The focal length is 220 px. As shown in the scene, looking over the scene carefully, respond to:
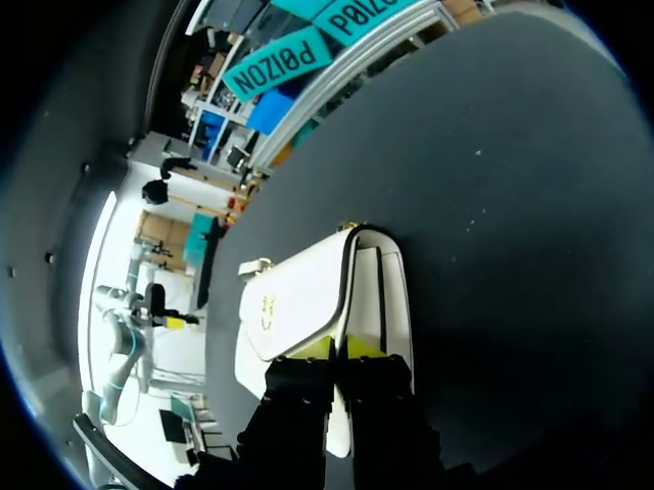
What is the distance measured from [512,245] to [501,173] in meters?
0.050

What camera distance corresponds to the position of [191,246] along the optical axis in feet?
4.246

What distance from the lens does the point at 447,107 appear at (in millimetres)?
145

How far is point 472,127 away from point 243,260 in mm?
480

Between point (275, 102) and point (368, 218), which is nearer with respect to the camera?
point (368, 218)

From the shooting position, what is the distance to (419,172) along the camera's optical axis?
0.158 meters

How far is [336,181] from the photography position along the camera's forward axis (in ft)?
0.810

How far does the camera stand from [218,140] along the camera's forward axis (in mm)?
2575

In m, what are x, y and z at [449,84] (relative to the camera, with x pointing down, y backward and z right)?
(-0.170, -0.145, 0.111)

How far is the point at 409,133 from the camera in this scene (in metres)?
0.175

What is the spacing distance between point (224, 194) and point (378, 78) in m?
3.645

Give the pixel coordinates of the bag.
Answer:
(297, 297)

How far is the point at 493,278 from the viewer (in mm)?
99

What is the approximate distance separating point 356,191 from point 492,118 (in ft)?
0.491

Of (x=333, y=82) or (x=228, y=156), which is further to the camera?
(x=228, y=156)

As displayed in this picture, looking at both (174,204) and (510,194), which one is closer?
(510,194)

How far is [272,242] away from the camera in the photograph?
349mm

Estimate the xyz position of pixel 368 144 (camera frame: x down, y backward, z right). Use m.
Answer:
(-0.123, -0.219, 0.034)
